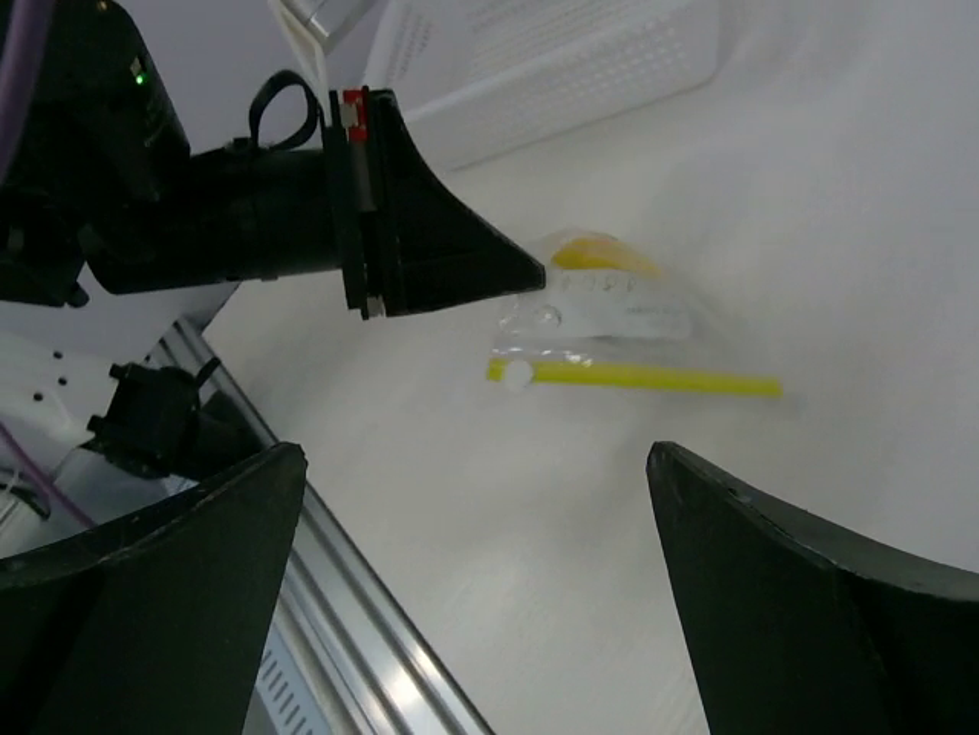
Query: The basket at (x=566, y=62) left of the gripper?
Result: no
Query: The zip strip at (x=643, y=378) left of the gripper?
Result: no
Query: Report the distance the zip strip at (x=643, y=378) lies ahead of the fingertips along the gripper's heading.
Result: 0.122 metres
Query: Moving forward 0.7 metres along where it's aimed, does the hand stay short of the basket at (x=566, y=62)?
Result: no
